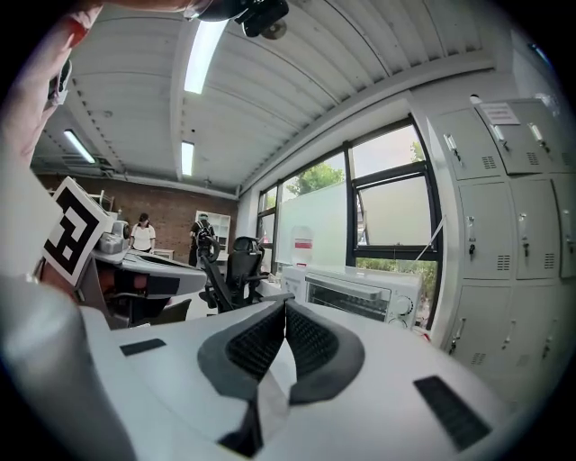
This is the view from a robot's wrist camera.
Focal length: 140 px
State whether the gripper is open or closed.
The gripper is closed, or very nearly so.
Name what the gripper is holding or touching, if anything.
Nothing.
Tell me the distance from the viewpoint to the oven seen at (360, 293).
0.33 m.
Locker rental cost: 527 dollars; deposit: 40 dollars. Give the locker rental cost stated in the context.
527 dollars
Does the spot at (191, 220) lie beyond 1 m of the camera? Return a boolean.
True
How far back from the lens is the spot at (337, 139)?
1.62 m.
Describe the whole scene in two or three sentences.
A wide fisheye view shows an indoor workspace with a white ceiling, long ceiling lights and a brick wall at the back. A white oven-like appliance sits near dark-framed windows, with grey lockers on the right and a dark office chair further back. A couple of people stand in the background, and a black-and-white marker is visible on the left.
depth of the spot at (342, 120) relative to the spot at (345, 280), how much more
0.95 m.
